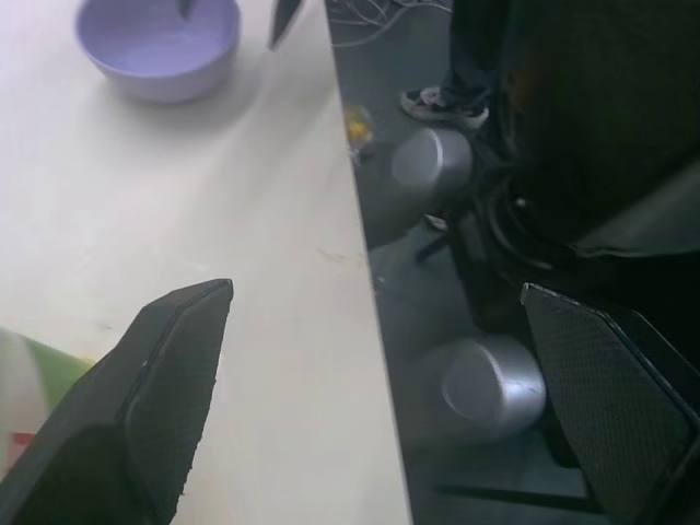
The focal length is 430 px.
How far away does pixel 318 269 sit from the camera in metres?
0.325

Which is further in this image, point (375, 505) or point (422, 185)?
point (422, 185)

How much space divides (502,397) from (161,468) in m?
0.343

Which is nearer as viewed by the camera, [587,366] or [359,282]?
[587,366]

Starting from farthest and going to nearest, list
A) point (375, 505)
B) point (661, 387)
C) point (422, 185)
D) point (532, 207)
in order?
point (422, 185) → point (532, 207) → point (375, 505) → point (661, 387)

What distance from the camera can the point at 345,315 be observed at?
312 millimetres

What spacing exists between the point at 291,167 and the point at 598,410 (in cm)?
31.7

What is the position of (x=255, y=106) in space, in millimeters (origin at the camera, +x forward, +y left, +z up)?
(380, 83, 139)

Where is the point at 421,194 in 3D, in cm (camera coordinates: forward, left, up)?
(45.4, -7.5, 7.3)

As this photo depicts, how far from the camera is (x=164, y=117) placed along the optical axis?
369 mm

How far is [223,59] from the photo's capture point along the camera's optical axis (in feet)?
1.157

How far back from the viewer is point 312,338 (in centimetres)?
30.3

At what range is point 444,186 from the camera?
444mm

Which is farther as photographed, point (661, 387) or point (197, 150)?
point (197, 150)

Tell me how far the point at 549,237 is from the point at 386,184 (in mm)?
193

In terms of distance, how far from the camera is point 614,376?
7.2cm

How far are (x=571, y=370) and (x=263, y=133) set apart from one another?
337 millimetres

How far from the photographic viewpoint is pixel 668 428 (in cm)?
6.1

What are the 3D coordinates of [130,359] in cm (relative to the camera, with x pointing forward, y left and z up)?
(6.4, 3.3, -1.4)

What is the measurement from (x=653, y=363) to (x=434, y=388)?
1.213ft

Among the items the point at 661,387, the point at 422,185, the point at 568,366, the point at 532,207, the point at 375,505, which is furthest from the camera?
the point at 422,185

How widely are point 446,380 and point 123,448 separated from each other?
38.0cm

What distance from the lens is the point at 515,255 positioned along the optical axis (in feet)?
1.182
